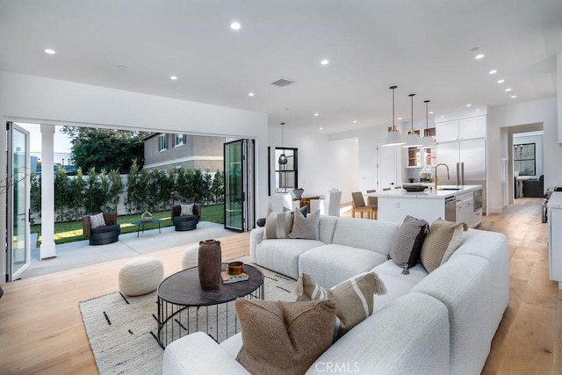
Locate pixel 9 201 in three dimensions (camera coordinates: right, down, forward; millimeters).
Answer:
(-3721, 192, 3818)

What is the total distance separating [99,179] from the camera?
27.9ft

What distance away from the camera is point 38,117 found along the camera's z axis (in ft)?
13.1

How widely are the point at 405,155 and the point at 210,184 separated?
6967mm

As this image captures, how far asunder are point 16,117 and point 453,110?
901 cm

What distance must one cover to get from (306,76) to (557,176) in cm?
671

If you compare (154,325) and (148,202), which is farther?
(148,202)

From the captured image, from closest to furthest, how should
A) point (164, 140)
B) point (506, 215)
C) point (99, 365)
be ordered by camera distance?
point (99, 365), point (506, 215), point (164, 140)

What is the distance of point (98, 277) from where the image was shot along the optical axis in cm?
386

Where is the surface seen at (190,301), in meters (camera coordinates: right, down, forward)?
(-0.66, 0.83, 2.02)

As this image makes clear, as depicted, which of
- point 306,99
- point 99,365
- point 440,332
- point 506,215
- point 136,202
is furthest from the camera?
point 136,202

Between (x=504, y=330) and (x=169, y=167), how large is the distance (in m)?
12.2

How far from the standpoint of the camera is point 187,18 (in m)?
2.78

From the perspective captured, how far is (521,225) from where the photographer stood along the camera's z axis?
6141 mm

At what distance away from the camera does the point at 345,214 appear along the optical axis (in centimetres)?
877

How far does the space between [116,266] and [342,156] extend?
919 cm

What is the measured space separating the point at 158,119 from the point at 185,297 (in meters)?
4.04

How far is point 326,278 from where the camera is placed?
289cm

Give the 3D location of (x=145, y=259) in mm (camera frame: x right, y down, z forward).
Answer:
(-1570, 833, 3227)

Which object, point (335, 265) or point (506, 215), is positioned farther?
point (506, 215)

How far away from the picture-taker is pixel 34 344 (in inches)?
90.2

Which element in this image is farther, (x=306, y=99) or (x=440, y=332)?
(x=306, y=99)

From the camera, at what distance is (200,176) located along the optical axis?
10336 mm
